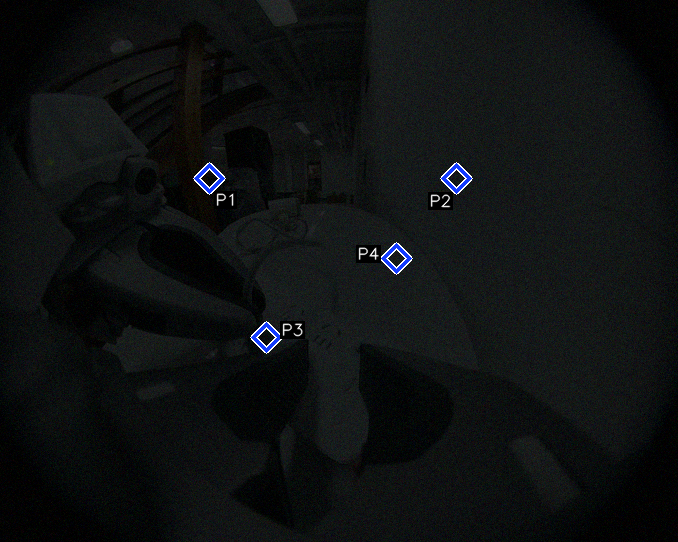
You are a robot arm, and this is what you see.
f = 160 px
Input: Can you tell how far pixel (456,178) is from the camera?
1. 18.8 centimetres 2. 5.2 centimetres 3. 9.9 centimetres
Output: 1
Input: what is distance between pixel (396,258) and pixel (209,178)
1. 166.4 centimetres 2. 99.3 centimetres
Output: 1
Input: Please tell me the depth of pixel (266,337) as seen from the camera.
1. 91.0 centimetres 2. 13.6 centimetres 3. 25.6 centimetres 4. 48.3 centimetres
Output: 2
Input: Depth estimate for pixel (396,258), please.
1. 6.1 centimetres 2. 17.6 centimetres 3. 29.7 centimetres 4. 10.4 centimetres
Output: 3
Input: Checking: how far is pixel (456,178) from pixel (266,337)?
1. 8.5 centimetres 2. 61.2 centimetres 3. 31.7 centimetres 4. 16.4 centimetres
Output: 3
